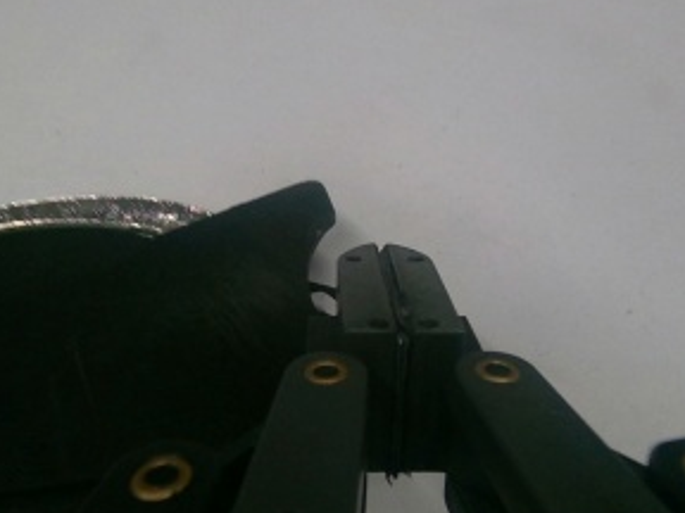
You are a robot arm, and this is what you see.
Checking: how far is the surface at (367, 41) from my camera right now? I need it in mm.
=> It's roughly 200 mm from the lens.
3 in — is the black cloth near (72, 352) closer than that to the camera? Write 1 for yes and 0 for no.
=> 0
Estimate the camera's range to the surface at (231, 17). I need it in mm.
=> Maybe 210 mm.
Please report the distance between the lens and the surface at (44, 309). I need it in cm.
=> The depth is 11.2 cm.
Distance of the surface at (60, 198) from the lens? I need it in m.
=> The camera is 0.158 m from the surface at (60, 198).
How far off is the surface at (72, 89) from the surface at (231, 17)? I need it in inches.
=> 2.7 in
